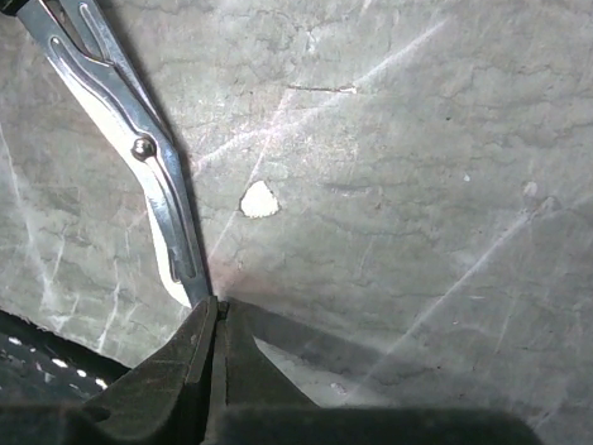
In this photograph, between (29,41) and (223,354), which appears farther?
(29,41)

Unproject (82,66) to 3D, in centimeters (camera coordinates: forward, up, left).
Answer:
(13.3, 3.9, 5.3)

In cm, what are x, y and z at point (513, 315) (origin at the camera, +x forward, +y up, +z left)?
(12.1, -2.0, -4.6)

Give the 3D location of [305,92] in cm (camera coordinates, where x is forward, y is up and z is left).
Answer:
(12.0, 2.8, -0.2)

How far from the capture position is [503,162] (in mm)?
111

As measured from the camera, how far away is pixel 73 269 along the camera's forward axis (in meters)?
0.170

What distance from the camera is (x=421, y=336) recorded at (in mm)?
131

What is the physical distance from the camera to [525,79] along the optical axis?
10.4 cm

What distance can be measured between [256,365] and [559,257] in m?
0.064

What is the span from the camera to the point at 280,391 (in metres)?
0.083

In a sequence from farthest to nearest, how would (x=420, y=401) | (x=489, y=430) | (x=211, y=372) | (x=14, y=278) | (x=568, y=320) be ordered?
(x=14, y=278) → (x=420, y=401) → (x=568, y=320) → (x=211, y=372) → (x=489, y=430)

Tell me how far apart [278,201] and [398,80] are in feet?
0.129

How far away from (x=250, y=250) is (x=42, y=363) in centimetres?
10.9

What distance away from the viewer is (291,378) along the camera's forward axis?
0.151 metres

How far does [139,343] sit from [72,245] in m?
0.038

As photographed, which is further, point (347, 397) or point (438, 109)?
point (347, 397)

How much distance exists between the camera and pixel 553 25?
0.326ft

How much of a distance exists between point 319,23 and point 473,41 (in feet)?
0.098

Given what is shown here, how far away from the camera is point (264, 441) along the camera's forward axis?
0.103 ft

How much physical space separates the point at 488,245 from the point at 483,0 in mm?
47

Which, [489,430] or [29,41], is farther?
[29,41]

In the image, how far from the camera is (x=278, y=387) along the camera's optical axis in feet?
0.277

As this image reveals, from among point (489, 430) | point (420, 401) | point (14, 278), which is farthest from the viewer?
point (14, 278)
